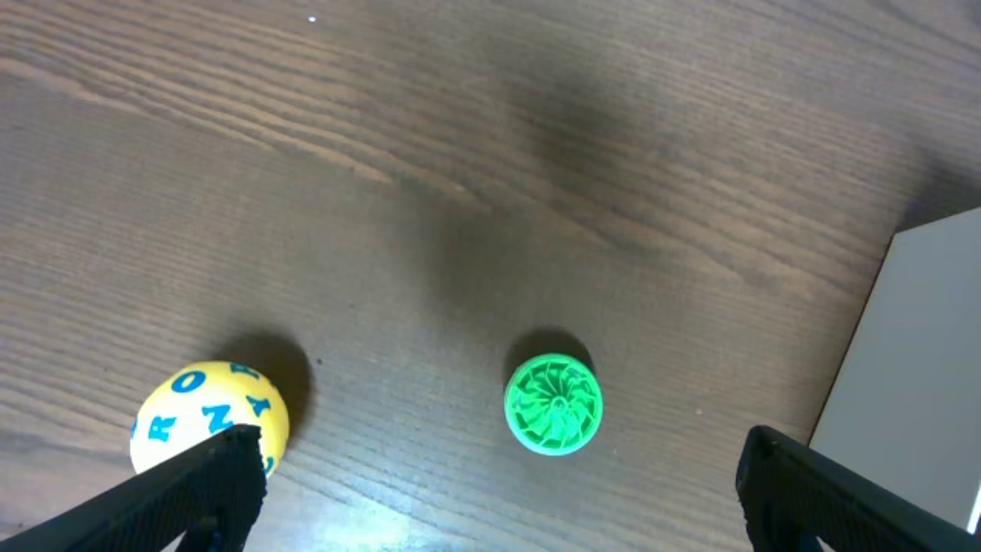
Question: If the yellow ball slid into the green disc, which way would the green disc get knocked from the camera's view, left or right?
Answer: right

Question: Which way would a fan aimed from the green disc at the yellow ball push the air, right or left as seen by the camera?
Answer: left

